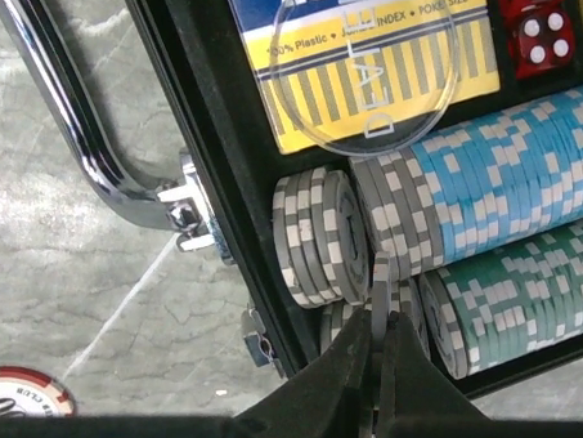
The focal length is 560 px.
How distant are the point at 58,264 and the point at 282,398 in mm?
132

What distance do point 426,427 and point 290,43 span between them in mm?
128

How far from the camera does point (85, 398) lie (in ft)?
0.71

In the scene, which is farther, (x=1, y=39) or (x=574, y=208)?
(x=1, y=39)

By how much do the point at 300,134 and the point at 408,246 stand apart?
4.2cm

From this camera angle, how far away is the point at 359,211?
15.6cm

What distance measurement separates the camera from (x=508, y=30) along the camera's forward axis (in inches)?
6.07

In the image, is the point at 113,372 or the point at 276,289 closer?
the point at 276,289

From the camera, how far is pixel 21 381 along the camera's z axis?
0.21m

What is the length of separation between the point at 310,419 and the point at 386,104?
100 millimetres

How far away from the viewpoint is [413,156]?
0.15 metres

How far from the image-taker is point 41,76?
0.17m

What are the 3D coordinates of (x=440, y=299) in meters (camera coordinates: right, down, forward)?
(0.046, 0.025, 0.166)

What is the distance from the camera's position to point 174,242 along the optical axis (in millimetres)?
196

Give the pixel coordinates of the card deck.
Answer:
(272, 22)

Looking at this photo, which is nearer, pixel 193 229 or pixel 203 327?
pixel 193 229

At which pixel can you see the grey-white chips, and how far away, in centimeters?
(322, 235), 15.1 centimeters

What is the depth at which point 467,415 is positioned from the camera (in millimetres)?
74

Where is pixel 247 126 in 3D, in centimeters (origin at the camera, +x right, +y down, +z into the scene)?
(-1.1, -2.4, 15.3)
